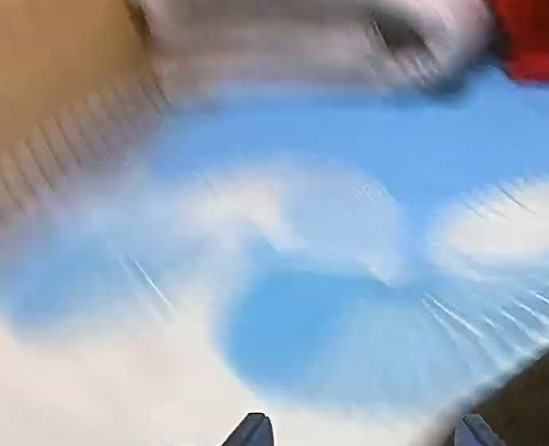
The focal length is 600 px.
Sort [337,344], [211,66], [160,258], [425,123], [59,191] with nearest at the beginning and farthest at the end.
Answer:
1. [337,344]
2. [160,258]
3. [425,123]
4. [59,191]
5. [211,66]

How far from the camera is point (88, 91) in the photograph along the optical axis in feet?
3.17

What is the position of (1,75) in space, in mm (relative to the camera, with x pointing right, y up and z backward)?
(-418, 228, -823)

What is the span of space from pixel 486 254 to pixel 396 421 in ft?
0.61

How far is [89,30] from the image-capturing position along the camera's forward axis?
3.119 ft

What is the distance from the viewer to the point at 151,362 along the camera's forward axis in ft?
1.56

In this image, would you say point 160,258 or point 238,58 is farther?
point 238,58

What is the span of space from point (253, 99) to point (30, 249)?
0.42 meters

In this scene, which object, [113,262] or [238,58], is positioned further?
[238,58]

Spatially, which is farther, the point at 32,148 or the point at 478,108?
the point at 32,148

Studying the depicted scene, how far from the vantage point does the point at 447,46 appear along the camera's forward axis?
729 millimetres

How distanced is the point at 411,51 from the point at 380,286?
16.36 inches

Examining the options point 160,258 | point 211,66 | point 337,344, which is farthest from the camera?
point 211,66

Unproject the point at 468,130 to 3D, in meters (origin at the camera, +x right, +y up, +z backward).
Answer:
(0.226, 0.113, -0.678)

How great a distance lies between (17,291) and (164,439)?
32.4 cm

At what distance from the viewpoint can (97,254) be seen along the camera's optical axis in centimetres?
65.1

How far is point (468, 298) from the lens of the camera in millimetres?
440

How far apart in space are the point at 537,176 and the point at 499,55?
1.043 ft

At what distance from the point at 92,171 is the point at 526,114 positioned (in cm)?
60.9

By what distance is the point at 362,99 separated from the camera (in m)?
0.83

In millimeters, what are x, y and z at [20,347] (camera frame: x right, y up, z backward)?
(-252, -114, -542)

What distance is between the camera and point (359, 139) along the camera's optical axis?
28.63 inches

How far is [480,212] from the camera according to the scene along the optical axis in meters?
0.53
